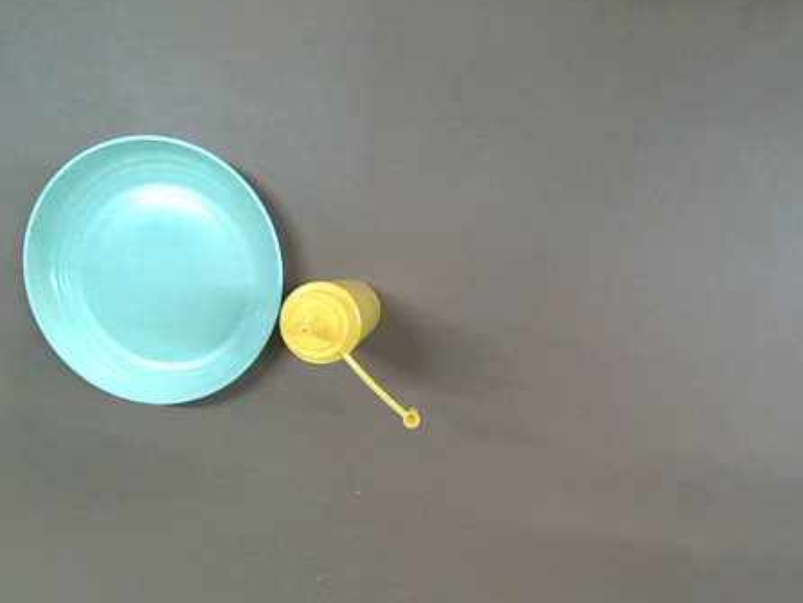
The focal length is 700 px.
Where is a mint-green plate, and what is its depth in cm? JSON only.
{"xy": [153, 269], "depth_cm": 54.1}
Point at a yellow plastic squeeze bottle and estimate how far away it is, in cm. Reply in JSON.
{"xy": [330, 314], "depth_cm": 39.3}
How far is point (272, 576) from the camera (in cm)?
58.2
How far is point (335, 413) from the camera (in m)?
0.557
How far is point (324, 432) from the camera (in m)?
0.560
